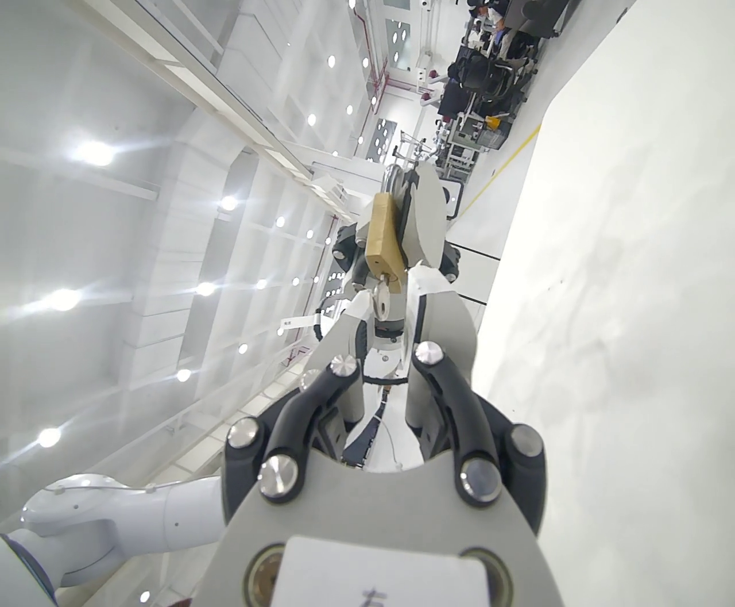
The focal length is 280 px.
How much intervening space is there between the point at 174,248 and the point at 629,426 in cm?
406.2

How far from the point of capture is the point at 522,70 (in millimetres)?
3394

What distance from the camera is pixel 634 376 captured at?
0.597ft

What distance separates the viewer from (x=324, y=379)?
81 millimetres

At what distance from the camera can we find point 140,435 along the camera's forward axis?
3384mm

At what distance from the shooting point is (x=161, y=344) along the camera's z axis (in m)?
3.40

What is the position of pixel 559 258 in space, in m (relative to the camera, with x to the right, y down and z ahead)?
(0.223, -0.038, 0.328)

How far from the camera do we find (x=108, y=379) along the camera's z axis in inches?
115.17

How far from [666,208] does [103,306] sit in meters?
3.99

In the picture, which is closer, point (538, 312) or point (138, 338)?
point (538, 312)

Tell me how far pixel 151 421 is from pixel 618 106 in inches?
197.34

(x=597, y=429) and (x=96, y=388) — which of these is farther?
(x=96, y=388)

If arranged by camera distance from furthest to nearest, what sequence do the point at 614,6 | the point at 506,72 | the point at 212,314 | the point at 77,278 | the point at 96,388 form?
the point at 212,314 → the point at 506,72 → the point at 96,388 → the point at 77,278 → the point at 614,6

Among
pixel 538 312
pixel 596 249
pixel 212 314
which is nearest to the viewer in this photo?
pixel 596 249

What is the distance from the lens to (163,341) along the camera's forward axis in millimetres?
3430

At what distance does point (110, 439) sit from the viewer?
3006 millimetres

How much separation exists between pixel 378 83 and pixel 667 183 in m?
7.54

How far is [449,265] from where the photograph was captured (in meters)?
0.18

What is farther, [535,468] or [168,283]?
[168,283]

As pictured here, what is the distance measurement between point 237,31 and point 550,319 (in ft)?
14.39

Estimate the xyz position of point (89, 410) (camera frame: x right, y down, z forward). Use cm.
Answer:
(-313.0, 131.8, 272.5)

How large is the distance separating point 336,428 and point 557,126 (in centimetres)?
55.9

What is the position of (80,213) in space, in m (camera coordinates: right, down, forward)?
(-2.728, -0.713, 2.314)
